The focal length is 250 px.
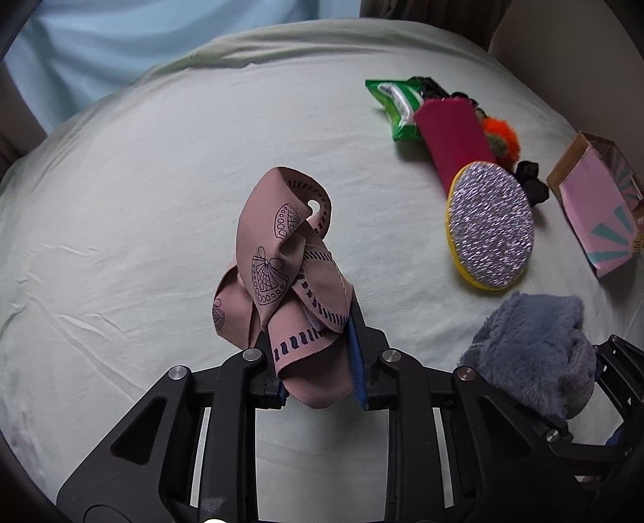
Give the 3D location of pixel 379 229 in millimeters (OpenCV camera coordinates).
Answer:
(50, -20, 204)

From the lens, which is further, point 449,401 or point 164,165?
point 164,165

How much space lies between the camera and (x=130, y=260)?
7.03 inches

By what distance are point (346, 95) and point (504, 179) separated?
0.736 ft

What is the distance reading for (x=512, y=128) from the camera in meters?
0.255

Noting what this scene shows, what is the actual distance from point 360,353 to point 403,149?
0.243 metres

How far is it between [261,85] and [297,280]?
0.319 meters

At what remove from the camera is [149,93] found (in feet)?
0.949

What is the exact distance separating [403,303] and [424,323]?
0.075 ft

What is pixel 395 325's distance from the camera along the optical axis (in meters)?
0.168

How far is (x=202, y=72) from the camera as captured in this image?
30.7 cm

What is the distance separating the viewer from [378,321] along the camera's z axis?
6.68 inches

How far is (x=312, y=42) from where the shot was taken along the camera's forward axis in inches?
13.10

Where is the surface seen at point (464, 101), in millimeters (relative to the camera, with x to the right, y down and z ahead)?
(148, -156, 184)

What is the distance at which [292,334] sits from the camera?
80mm

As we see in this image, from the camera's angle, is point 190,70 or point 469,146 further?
point 190,70

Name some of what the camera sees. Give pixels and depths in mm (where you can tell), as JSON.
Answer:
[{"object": "magenta case", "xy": [455, 137], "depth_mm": 195}, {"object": "crumpled pink cloth", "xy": [282, 266], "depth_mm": 84}, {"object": "pink box", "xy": [600, 209]}, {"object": "green packet", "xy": [397, 105], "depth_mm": 247}, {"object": "round silver glitter pouch", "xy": [489, 231], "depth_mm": 168}, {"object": "pale green bed sheet", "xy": [141, 181], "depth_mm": 214}]

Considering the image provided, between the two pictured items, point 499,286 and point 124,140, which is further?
point 124,140
